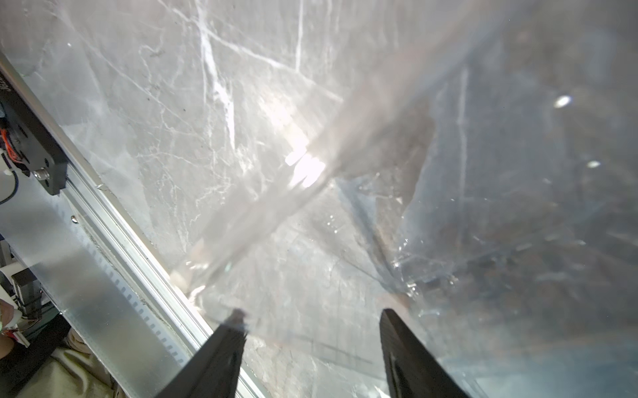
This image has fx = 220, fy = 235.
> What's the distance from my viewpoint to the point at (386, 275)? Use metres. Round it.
0.11 metres
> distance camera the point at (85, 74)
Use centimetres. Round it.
15 centimetres
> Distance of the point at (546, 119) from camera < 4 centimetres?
no
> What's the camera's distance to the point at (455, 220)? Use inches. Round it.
3 inches
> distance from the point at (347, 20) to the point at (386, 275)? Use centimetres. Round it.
10 centimetres
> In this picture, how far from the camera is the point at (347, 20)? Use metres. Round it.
0.08 metres
